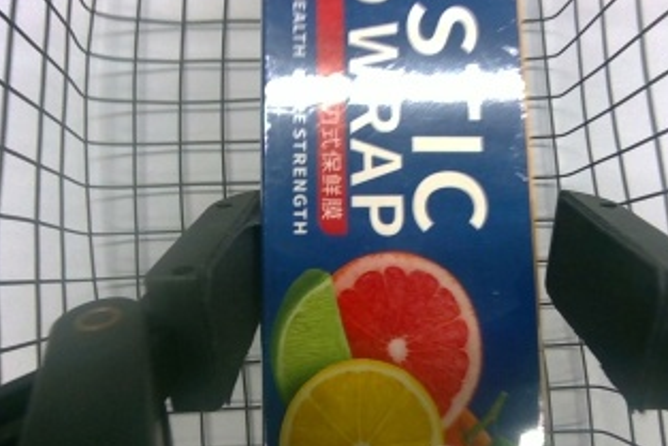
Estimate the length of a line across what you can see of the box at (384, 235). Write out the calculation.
True size ~ 4.3 cm
Opposite edges: (265, 235), (530, 235)
Size in the image = 530 - 265 = 265 px
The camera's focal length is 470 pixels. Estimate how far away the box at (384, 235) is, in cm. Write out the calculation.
Distance from the camera = focal length * true size / size in the image = 470 * 4.3 / 265 = 7.6 cm
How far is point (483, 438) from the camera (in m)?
0.07
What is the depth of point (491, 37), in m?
0.08
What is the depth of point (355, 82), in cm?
7.8
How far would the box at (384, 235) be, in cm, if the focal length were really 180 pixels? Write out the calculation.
Distance from the camera = focal length * true size / size in the image = 180 * 4.3 / 265 = 2.9 cm
